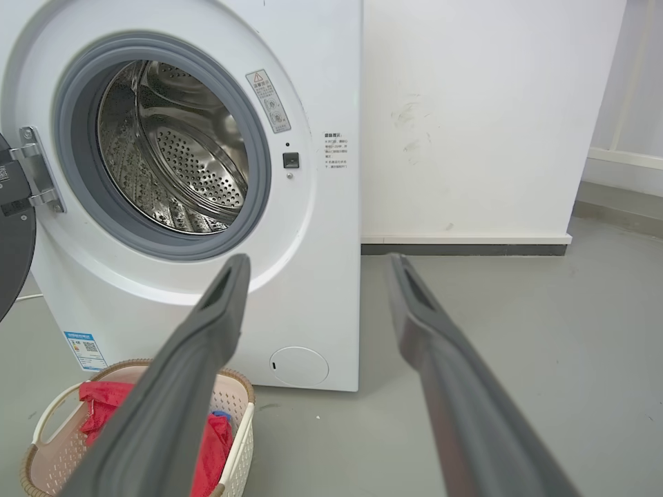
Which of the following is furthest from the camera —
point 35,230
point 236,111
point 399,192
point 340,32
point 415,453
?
point 399,192

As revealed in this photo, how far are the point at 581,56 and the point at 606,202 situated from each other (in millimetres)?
704

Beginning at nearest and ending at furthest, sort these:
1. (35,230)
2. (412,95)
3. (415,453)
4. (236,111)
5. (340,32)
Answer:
(340,32)
(236,111)
(35,230)
(415,453)
(412,95)

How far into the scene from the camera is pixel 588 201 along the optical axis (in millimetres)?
1364

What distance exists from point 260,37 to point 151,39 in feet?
0.48

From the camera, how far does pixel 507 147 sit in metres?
0.99

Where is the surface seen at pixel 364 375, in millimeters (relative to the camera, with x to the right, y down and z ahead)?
(69, 276, 746)

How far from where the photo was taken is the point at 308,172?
481mm

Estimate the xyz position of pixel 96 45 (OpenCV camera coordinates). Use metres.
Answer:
(-0.318, -0.276, 0.431)

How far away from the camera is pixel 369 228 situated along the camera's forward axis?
1.16 meters

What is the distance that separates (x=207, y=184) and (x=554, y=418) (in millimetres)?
920

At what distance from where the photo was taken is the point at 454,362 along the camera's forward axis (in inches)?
2.95

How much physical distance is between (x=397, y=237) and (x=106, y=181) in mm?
854

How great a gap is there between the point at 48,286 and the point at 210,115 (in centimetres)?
51.0

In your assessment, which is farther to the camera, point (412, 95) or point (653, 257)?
point (653, 257)

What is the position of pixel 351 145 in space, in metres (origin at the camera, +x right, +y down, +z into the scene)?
(0.024, -0.133, 0.443)

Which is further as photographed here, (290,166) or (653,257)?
(653,257)

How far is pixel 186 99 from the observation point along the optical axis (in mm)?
799

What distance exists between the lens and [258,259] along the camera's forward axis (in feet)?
1.83

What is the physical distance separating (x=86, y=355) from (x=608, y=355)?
113.5cm

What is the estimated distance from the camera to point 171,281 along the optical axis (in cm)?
59.5

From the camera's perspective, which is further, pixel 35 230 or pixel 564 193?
pixel 564 193

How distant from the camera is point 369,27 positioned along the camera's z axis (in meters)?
0.88
